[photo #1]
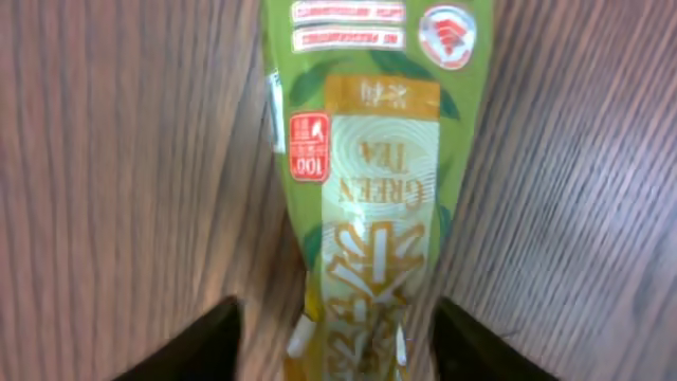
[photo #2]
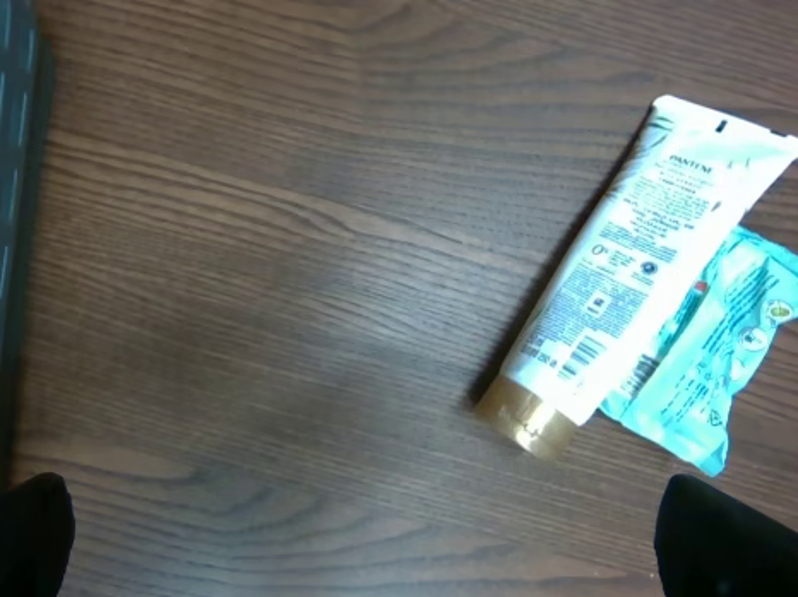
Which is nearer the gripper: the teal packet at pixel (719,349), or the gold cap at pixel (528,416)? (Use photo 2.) The gold cap
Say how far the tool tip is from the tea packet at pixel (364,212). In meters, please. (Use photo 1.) 0.036 m
